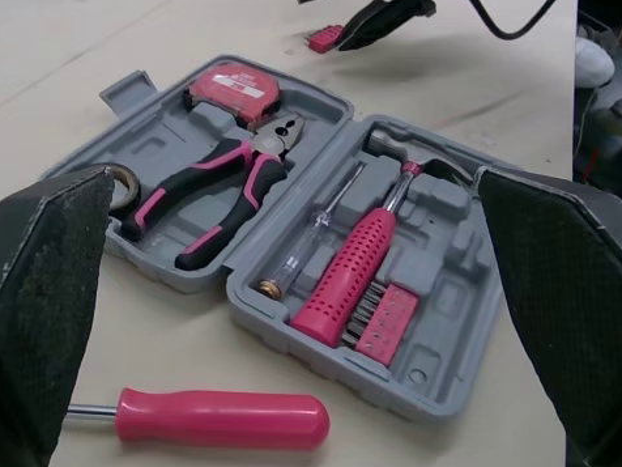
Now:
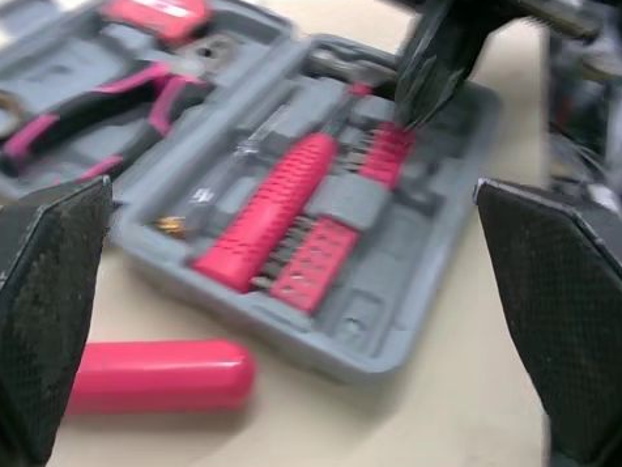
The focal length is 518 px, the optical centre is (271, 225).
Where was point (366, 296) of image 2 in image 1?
[427, 351]
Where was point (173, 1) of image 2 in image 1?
[249, 82]
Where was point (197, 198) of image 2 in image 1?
[290, 264]
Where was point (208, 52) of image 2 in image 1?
[284, 131]
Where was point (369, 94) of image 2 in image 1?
[420, 172]
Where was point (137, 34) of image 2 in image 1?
[222, 113]
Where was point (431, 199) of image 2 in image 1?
[477, 269]
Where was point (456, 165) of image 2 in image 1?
hidden
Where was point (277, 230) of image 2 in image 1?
[355, 294]
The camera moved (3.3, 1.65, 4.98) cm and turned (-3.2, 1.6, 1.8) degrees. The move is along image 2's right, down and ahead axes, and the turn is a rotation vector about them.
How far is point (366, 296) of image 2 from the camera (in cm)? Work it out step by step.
In image 1: (427, 351)
Lens distortion: small
Without the rotation = (427, 351) rotated by (3.2, -1.6, -1.8) degrees = (413, 315)
Disparity in x = 413 - 366 = 47 px
Pixels from centre = 413 - 271 = 142 px
Depth = (focal length × move right - pixels from centre × move ahead) / disparity = (518 × 3.3 - 142 × 4.98) / 47 = (1709.4 - 707.16) / 47 = 1002.24 / 47 = 21.3 cm
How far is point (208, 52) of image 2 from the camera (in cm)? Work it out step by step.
In image 1: (284, 131)
Lens distortion: small
Without the rotation = (284, 131) rotated by (3.2, -1.6, -1.8) degrees = (266, 101)
Disparity in x = 266 - 208 = 58 px
Pixels from centre = 266 - 271 = -5 px
Depth = (focal length × move right - pixels from centre × move ahead) / disparity = (518 × 3.3 - (-5) × 4.98) / 58 = (1709.4 - (-24.9)) / 58 = 1734.3 / 58 = 29.9 cm
